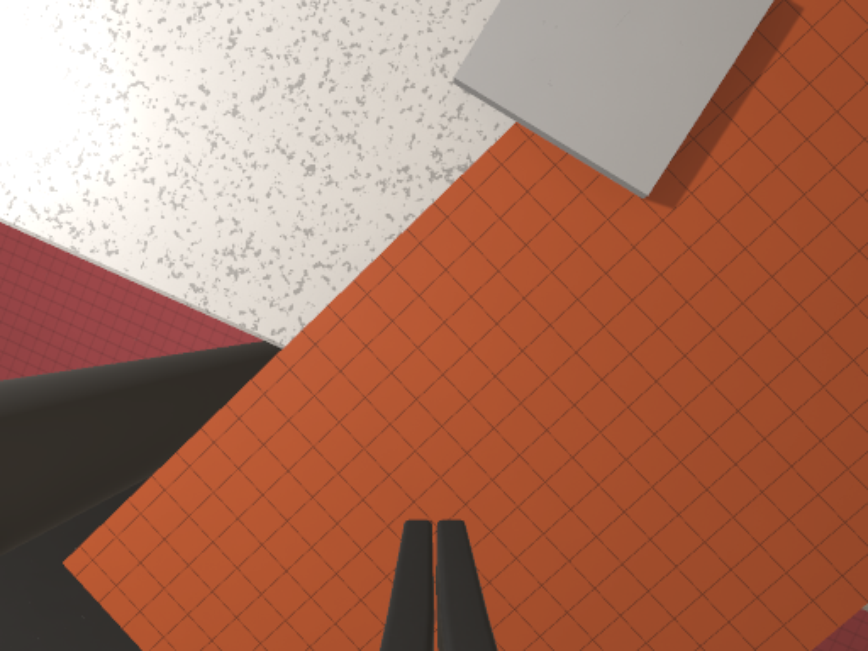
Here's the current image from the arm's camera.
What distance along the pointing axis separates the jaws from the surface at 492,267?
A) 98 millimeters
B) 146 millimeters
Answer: A
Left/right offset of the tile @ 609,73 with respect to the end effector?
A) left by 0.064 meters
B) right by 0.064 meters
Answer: B
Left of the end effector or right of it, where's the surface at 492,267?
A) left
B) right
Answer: B
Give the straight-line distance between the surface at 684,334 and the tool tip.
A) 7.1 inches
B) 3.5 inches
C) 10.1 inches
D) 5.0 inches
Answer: D
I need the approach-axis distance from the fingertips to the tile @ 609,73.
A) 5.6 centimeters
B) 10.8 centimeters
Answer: B
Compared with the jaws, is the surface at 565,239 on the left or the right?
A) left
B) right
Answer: B
